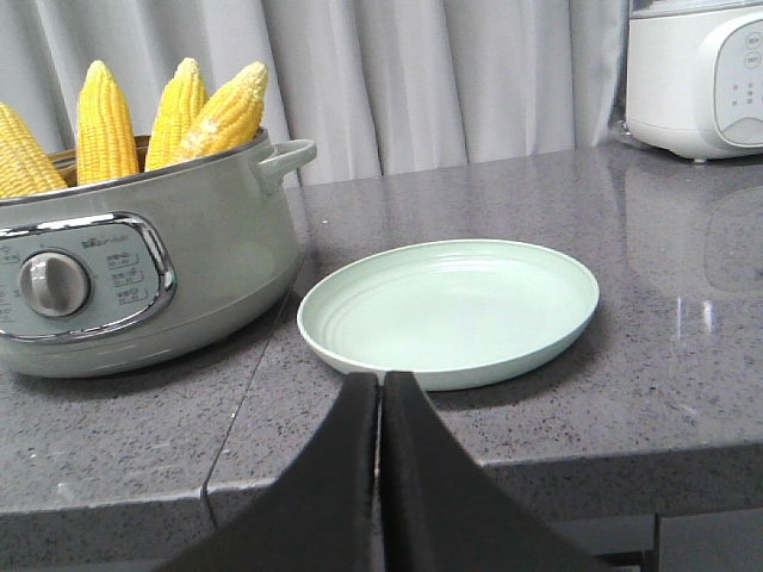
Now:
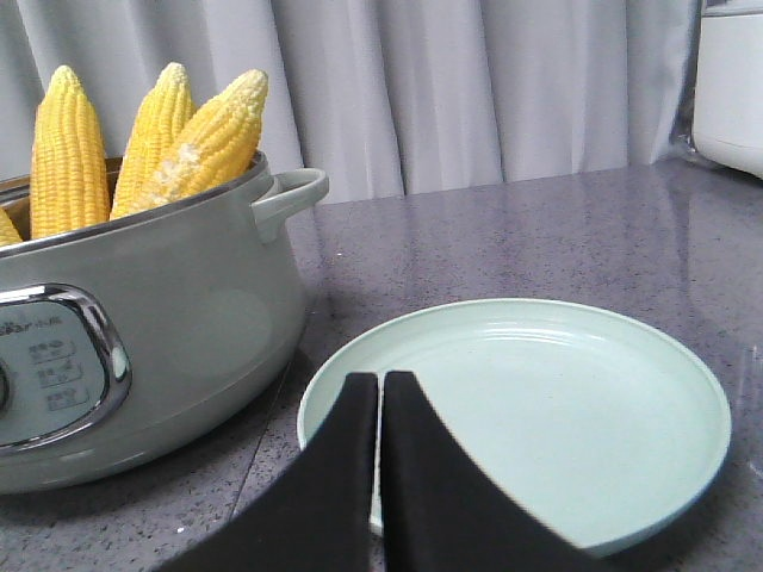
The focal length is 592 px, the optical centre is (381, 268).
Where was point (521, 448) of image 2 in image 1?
[459, 333]
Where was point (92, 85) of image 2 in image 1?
hidden
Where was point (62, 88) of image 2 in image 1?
[98, 78]
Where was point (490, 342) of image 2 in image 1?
[443, 272]
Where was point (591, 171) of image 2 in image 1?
[542, 153]
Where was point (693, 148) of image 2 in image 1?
[627, 131]
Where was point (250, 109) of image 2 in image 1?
[255, 92]
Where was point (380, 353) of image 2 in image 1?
[358, 282]
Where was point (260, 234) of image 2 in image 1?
[265, 186]
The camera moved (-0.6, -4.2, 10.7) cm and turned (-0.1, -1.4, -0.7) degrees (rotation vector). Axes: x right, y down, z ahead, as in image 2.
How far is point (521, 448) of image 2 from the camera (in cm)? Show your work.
In image 1: (459, 333)
Lens distortion: small
Corrected for the turn = (459, 333) rotated by (0.1, 1.4, 0.7) degrees = (473, 333)
Shift in y = 333 − 448 = -115 px
Pixels from centre = 333 − 268 = 65 px
Depth = (focal length × move down − pixels from centre × move ahead) ÷ shift = (592 × (-4.2) − 65 × 10.7) ÷ (-115) = (-2486.4 − 695.5) ÷ (-115) = -3181.9 ÷ (-115) = 27.7 cm
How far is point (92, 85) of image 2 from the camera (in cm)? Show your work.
In image 1: hidden, so can't triangulate
Estimated depth ≈ 76.5 cm
